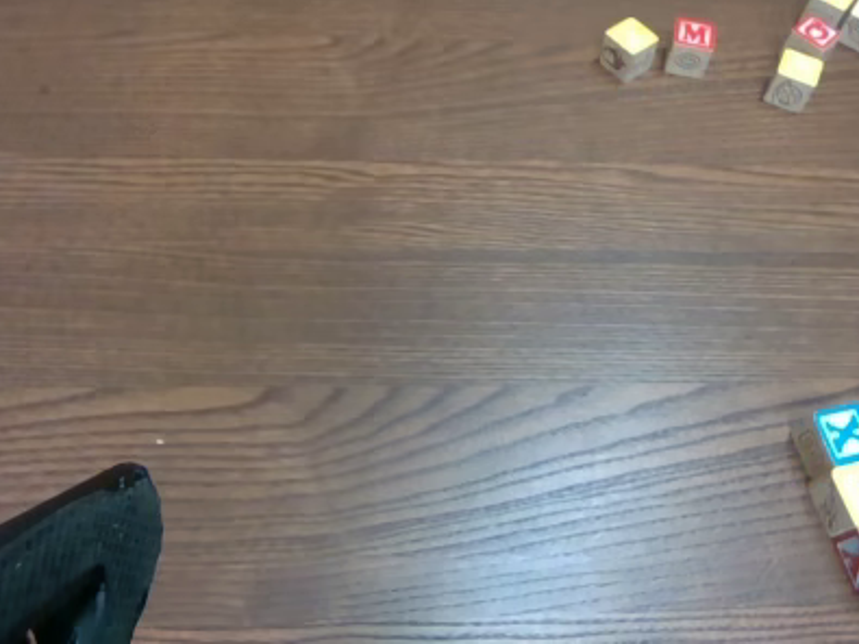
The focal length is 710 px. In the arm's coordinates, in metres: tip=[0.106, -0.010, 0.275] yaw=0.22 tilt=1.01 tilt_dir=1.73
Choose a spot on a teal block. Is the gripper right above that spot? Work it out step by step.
Teal block: pixel (844, 438)
Where the gripper would land: (451, 635)
Gap right in the picture ≈ 0.202 m
Gap up in the picture ≈ 0.094 m
Picture right, in the arm's axes = (cos(yaw), sin(yaw)) = (cos(0.22), sin(0.22)) = (0.976, 0.218)
Picture up, in the arm's axes = (-sin(yaw), cos(yaw)) = (-0.218, 0.976)
Move = gap right * picture right + gap up * picture up = 0.202 * (0.976, 0.218) + 0.094 * (-0.218, 0.976) = (0.177, 0.136) m
New position = tip + move = (0.106, -0.010) + (0.177, 0.136) = (0.283, 0.126) m
Distance to move = sqrt(0.177^2 + 0.136^2) = 0.223 m
Lined up (within 0.02 m)? 0.223 >= 0.02, so no
